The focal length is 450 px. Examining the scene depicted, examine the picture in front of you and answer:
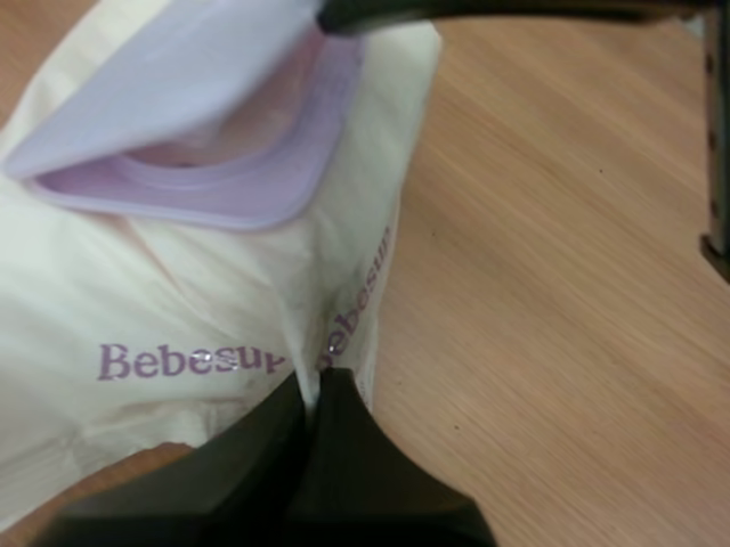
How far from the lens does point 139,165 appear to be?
11.4 cm

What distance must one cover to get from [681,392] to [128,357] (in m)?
0.25

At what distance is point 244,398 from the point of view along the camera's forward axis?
0.12m

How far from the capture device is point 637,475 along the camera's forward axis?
0.19m

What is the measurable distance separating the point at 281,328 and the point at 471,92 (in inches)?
9.67

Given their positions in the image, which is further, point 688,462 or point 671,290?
point 671,290

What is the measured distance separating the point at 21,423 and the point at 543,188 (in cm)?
26.4

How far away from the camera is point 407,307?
0.19 m

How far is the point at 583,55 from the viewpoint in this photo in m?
0.39

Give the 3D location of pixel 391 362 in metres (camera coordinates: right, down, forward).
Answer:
(0.007, 0.036, 0.177)

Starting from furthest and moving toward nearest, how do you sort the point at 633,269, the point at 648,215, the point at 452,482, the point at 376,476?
the point at 648,215 → the point at 633,269 → the point at 452,482 → the point at 376,476

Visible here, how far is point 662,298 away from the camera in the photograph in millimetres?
254

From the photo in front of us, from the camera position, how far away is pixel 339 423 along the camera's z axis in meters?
0.09

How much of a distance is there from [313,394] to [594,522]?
5.42 inches

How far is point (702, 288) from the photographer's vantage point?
0.27 m

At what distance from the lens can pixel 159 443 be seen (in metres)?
0.12

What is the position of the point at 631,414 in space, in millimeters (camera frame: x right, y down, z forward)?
(119, 66, 203)

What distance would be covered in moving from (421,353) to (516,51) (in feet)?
0.93

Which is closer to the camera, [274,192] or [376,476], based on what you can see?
[376,476]

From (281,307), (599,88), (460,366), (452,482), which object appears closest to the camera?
(281,307)

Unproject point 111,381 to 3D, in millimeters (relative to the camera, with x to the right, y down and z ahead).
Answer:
(-65, 27, 110)

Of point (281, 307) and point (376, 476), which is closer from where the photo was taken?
point (376, 476)

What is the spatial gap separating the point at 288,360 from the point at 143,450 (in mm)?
49
